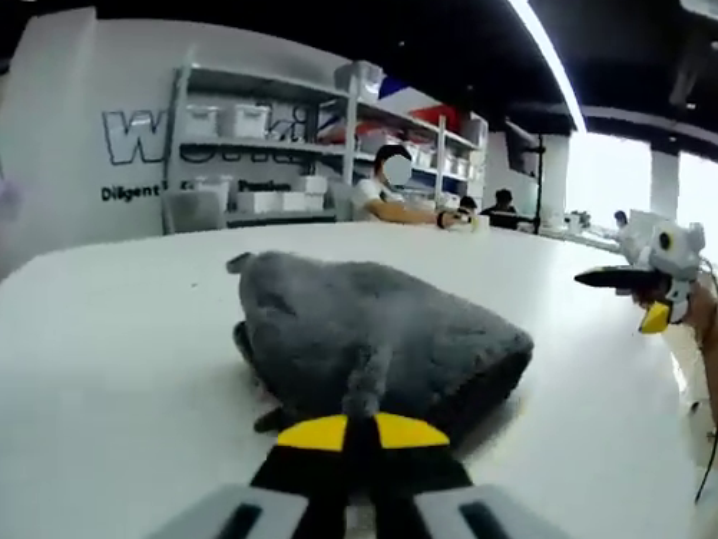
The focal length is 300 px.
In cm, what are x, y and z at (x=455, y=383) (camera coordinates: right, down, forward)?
(5.2, 6.2, 15.1)

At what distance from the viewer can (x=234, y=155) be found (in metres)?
2.44

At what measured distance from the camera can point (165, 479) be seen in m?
0.11

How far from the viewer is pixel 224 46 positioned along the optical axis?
2.03 meters

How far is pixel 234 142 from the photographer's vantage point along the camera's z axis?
5.975 ft

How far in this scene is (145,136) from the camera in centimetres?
182.7

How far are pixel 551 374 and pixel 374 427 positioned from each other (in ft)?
0.73

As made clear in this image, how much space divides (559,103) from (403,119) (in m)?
3.19

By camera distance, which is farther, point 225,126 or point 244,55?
point 244,55

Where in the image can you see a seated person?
[387,198]

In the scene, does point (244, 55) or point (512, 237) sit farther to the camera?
point (244, 55)

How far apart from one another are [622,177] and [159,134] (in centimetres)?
651.5

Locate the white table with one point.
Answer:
(79,347)

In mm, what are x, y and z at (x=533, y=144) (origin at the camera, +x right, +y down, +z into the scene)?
(1294, -953, 1838)

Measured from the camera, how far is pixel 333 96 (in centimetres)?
249.8

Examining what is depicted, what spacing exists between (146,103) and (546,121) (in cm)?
607.5

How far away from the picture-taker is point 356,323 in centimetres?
18.6

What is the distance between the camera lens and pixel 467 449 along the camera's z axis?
15.5 centimetres

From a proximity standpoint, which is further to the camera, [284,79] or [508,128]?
[284,79]
